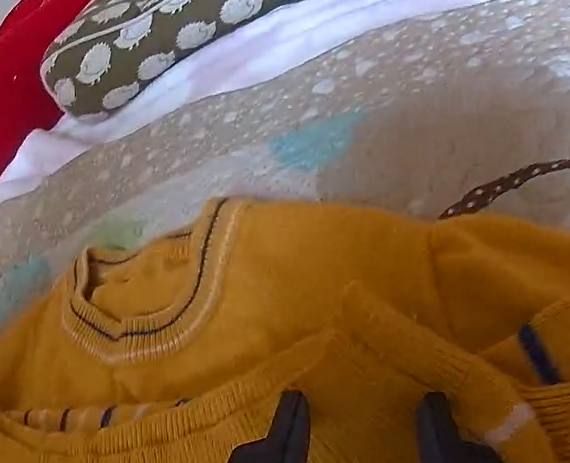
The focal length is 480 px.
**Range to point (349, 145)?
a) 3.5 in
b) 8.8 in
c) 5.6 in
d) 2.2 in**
b)

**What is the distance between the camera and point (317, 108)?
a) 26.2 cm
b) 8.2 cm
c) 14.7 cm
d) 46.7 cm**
a)

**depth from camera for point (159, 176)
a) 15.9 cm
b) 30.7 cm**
b)

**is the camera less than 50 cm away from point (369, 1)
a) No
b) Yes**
b)

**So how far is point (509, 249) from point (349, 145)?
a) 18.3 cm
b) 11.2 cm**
b)

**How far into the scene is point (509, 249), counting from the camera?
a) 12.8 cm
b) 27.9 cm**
a)

